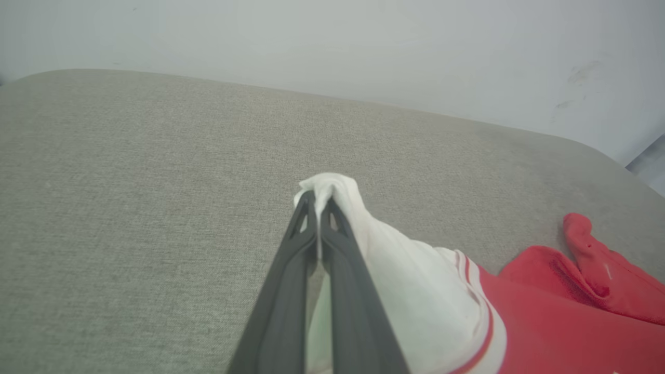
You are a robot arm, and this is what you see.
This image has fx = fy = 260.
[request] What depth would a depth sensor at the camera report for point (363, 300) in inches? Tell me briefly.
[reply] The distance from the camera to point (363, 300) is 2.4 inches.
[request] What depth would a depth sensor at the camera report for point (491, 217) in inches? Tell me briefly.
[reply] The distance from the camera to point (491, 217) is 10.1 inches.
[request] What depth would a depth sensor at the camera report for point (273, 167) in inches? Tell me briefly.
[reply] The distance from the camera to point (273, 167) is 9.7 inches.
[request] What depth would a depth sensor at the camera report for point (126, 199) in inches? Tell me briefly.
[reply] The distance from the camera to point (126, 199) is 7.5 inches.
